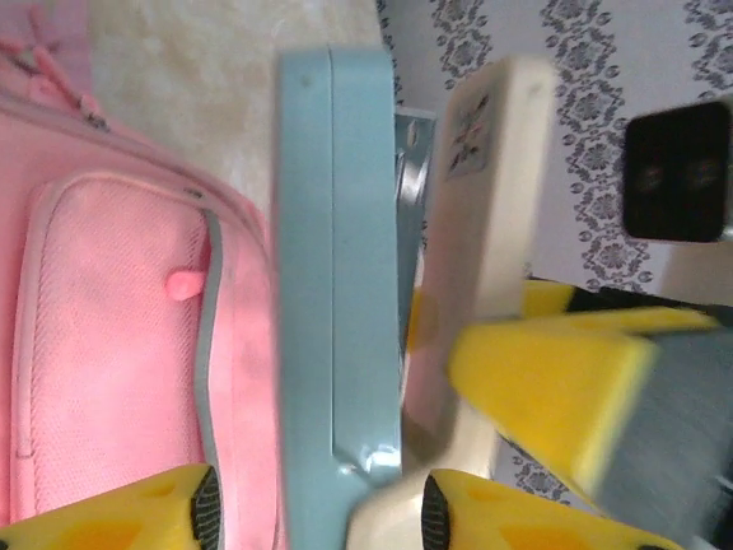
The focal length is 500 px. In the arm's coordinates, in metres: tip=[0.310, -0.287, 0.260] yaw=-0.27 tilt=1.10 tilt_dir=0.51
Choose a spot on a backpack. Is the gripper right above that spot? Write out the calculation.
Backpack: pixel (110, 331)
Where the gripper would land: (3, 454)
Offset right in the picture ≈ 0.037 m
Offset up in the picture ≈ 0.050 m
Picture right, in the arm's axes = (cos(yaw), sin(yaw)) = (cos(-0.27), sin(-0.27)) = (0.964, -0.267)
Picture up, in the arm's axes = (-sin(yaw), cos(yaw)) = (0.267, 0.964)
Move = offset right × picture right + offset up × picture up = 0.037 × (0.964, -0.267) + 0.050 × (0.267, 0.964) = (0.049, 0.038) m
Target = tip + move = (0.310, -0.287) + (0.049, 0.038) = (0.359, -0.249) m
Length of the move = √(0.049² + 0.038²) = 0.062 m
Lined up (within 0.02 m)? 0.062 ≥ 0.02, so no
